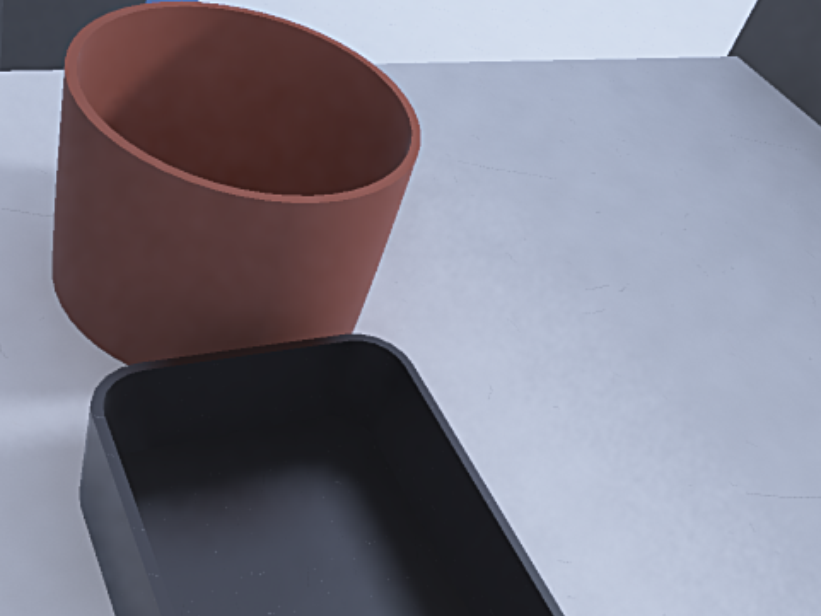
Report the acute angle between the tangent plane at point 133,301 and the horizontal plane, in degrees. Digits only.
89
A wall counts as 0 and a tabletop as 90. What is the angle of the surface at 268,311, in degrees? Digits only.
0
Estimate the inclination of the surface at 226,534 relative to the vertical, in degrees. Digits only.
90
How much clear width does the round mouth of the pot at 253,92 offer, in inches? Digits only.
6.4
